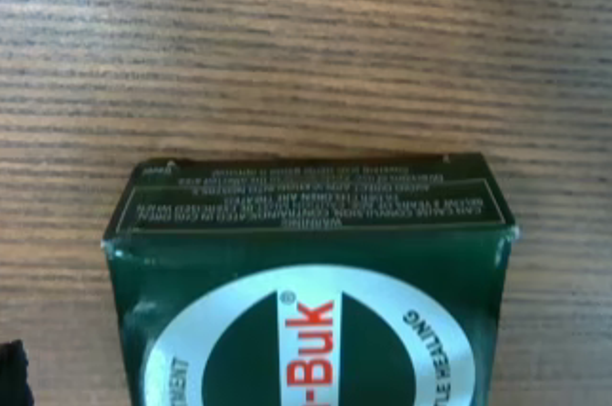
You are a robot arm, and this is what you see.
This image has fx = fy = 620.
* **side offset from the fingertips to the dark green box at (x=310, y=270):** left: 2 mm
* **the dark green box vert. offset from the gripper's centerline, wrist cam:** up: 16 mm
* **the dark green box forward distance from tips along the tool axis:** 6 mm
